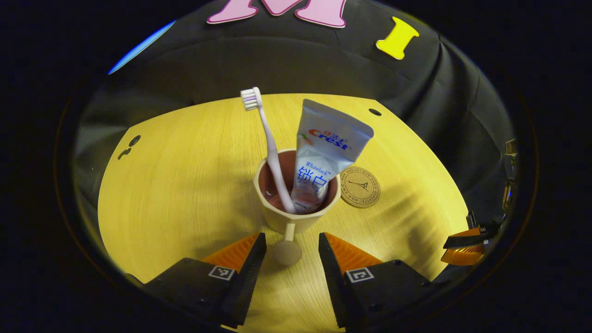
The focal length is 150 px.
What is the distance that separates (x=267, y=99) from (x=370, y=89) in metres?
0.414

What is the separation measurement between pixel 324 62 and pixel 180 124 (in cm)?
46.1

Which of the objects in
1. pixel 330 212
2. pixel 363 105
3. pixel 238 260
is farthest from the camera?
pixel 363 105

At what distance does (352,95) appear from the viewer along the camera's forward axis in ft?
1.604

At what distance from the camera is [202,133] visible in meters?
0.287

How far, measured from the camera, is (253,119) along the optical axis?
339 millimetres

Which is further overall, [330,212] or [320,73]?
[320,73]

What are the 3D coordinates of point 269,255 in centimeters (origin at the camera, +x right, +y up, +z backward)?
(-3.3, -12.6, -16.2)

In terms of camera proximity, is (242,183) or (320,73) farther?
(320,73)

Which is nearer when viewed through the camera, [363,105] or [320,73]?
[320,73]

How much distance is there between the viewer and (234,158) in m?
0.255

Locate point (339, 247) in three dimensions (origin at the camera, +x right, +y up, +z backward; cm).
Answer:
(3.9, -7.5, -10.9)

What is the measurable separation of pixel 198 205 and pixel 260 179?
14.6 centimetres

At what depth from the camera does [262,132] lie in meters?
0.310

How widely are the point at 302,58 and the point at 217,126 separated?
0.317m

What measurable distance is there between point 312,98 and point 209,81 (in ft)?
1.100

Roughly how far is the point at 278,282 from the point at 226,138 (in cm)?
30.6

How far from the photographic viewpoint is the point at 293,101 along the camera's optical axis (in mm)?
414

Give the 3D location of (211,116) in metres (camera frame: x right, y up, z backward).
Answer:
(-0.223, 0.165, -0.328)

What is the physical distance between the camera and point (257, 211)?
202 millimetres

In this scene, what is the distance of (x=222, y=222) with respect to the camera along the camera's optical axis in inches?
7.16

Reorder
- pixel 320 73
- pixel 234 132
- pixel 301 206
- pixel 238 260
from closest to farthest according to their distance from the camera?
pixel 238 260 → pixel 301 206 → pixel 234 132 → pixel 320 73

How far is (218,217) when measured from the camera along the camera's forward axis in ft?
0.607
